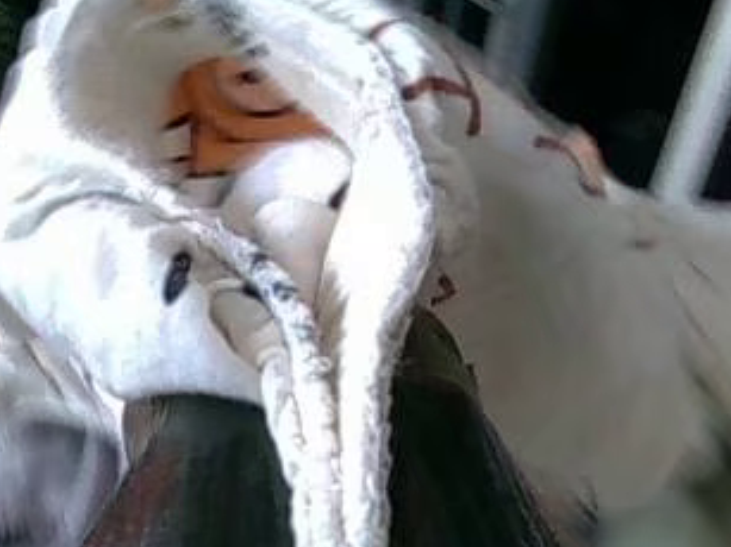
how much deeper in the frame is the white patterned cloth at (241, 181) than point (148, 353)
Tell me briefly. -> About 27 mm further away.
how much deeper in the frame is point (713, 8) than point (139, 258)
Tell me briefly. -> About 1033 mm further away.
What's the distance from my viewpoint to point (303, 324)? Tell me briefly. -> Approximately 66 mm.
